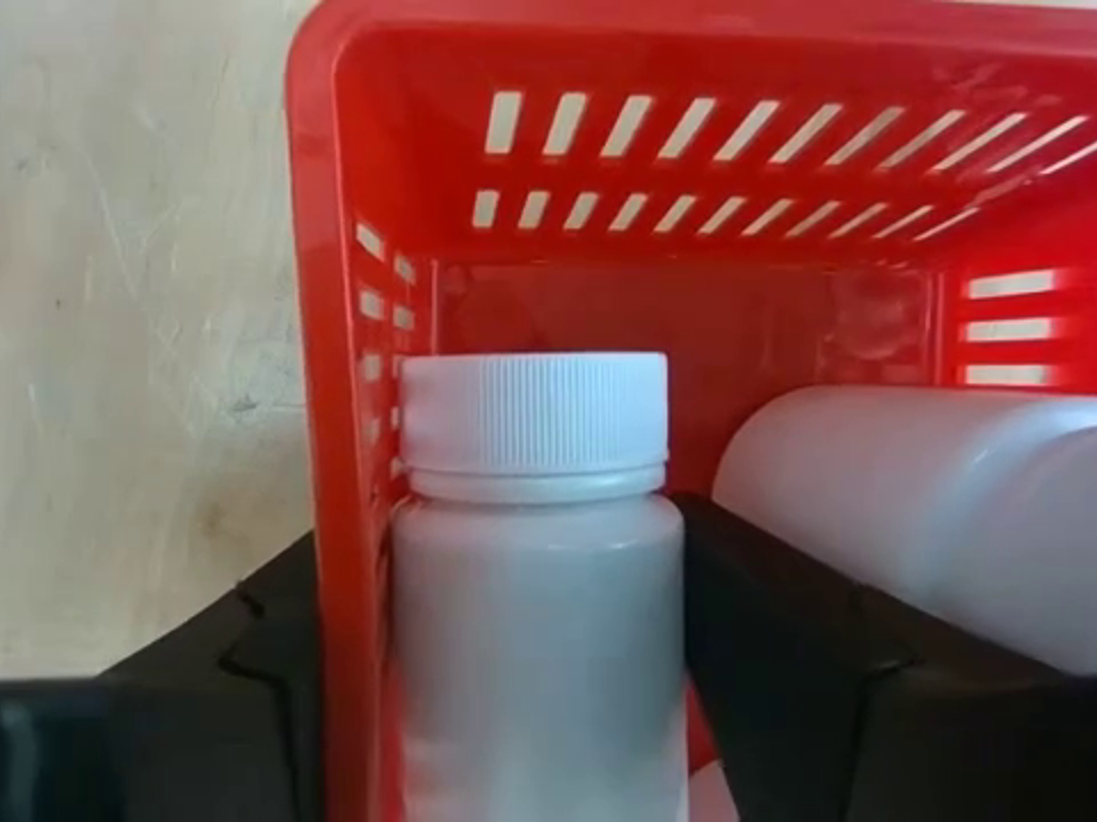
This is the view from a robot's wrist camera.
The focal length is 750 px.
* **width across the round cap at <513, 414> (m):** 0.013
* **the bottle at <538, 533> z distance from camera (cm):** 8.0
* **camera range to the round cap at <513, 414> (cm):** 8.0
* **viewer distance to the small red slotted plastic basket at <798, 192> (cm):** 9.9
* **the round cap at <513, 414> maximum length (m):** 0.030
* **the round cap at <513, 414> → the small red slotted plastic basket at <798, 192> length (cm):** 5.3
